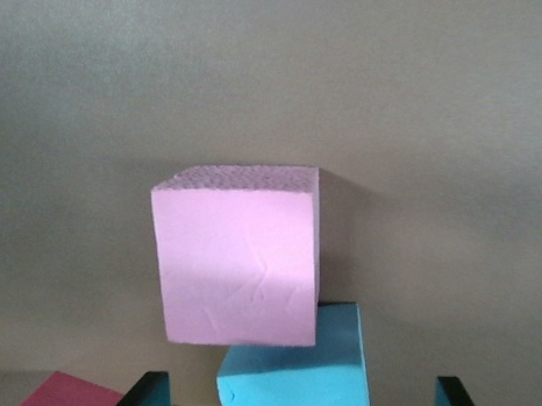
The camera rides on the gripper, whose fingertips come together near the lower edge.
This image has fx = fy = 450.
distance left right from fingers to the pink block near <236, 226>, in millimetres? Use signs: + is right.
-25
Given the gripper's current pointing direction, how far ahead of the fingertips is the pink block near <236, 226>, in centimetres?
0.8
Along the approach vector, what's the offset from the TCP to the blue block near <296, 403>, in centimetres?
2.0
